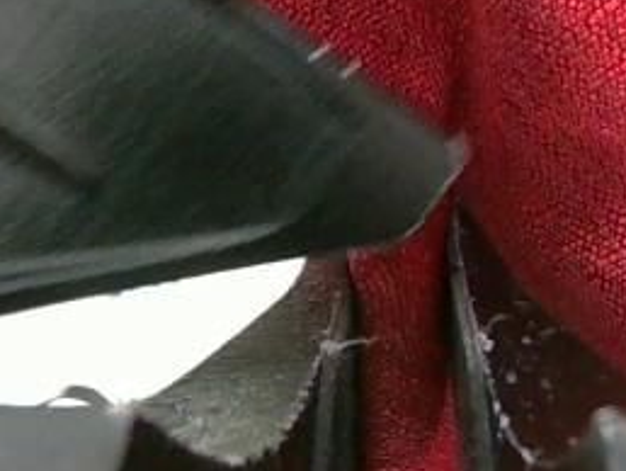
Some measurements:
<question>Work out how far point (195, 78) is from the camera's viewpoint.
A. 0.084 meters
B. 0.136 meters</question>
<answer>A</answer>
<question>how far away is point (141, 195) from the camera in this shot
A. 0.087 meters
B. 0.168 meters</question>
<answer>A</answer>
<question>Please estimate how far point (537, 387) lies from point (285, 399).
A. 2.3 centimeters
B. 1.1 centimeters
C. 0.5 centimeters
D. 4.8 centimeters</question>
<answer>A</answer>
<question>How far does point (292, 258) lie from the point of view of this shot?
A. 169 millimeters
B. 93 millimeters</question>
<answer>B</answer>
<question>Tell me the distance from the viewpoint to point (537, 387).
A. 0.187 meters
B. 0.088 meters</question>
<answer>B</answer>
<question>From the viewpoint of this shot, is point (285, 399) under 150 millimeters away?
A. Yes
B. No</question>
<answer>A</answer>
